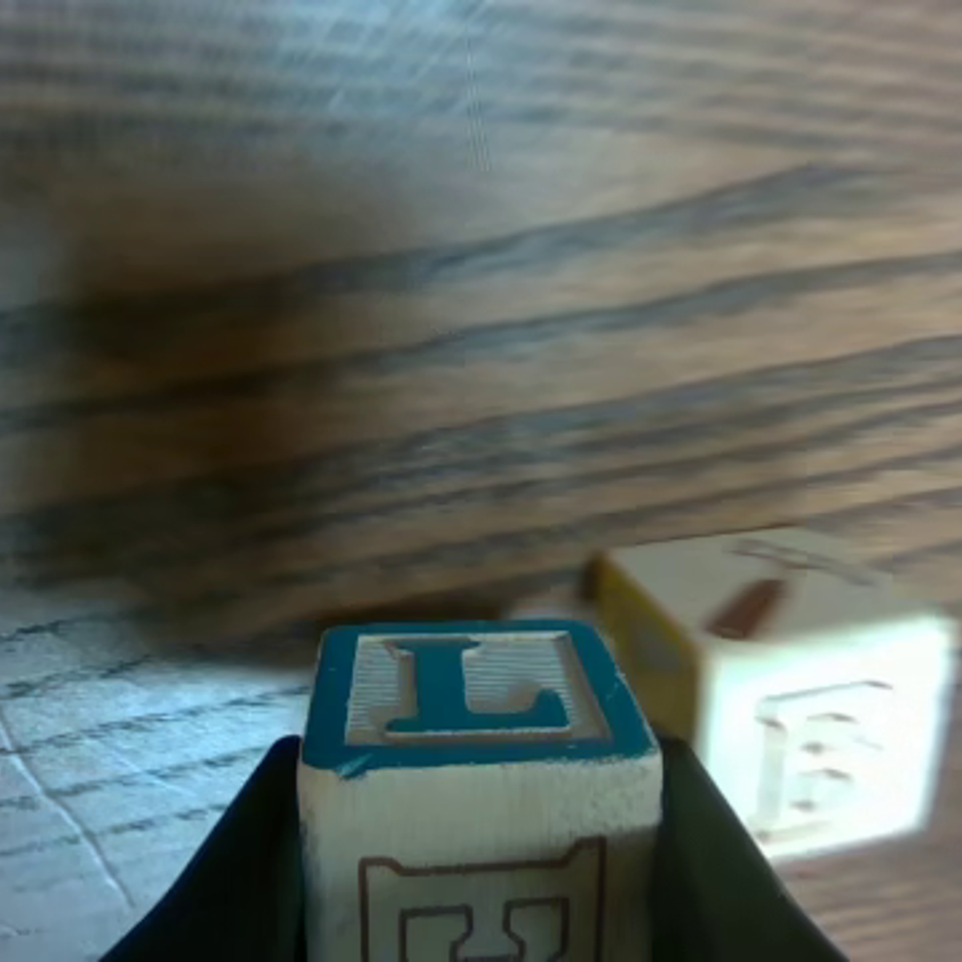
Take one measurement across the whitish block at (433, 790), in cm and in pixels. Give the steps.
Real size ~ 3.0 cm
Endpoints: (300, 790), (658, 790)
Apparent size = 658 - 300 = 358 px
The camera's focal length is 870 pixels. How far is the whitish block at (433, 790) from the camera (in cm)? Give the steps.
Distance = focal length * real size / apparent size = 870 * 3.0 / 358 = 7.3 cm
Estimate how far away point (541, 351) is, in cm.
10.5
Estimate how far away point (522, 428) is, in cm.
10.8
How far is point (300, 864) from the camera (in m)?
0.073
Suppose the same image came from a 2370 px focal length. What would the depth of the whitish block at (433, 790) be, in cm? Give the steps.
Distance = focal length * real size / apparent size = 2370 * 3.0 / 358 = 19.9 cm
